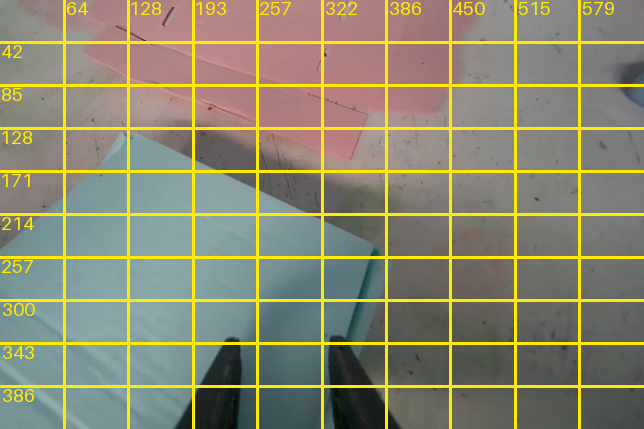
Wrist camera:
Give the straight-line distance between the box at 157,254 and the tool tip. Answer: Approximately 65mm.
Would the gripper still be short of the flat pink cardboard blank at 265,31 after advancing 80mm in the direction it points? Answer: yes
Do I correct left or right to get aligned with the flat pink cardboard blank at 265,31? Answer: Pretty sure it's left.
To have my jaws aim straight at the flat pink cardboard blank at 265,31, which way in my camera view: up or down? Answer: I'd say up.
